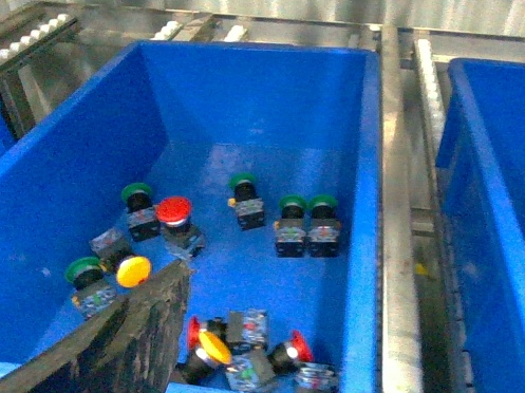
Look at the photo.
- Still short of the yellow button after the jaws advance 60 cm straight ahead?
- No
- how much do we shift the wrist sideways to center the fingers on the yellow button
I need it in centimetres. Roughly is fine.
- Left 22 cm
